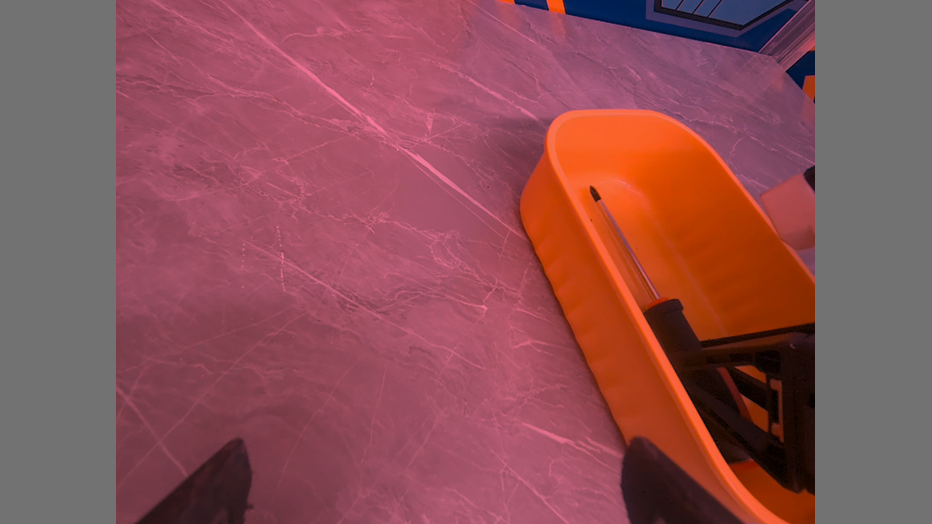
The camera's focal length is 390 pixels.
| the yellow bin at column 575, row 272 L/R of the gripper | Right |
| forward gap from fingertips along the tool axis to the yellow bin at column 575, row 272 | 14.5 cm |
